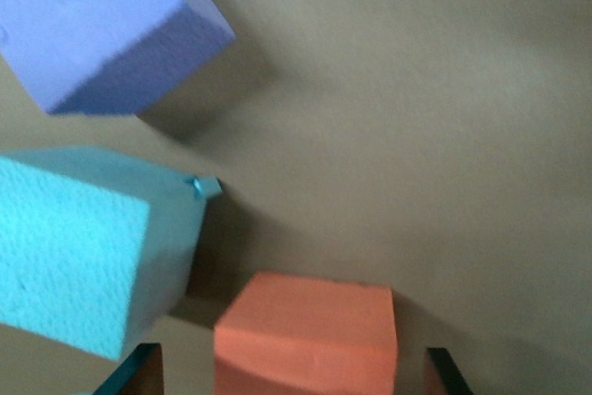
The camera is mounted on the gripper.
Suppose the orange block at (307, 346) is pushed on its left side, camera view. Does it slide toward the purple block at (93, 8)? No.
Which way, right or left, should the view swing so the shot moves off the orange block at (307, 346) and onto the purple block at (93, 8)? Left.
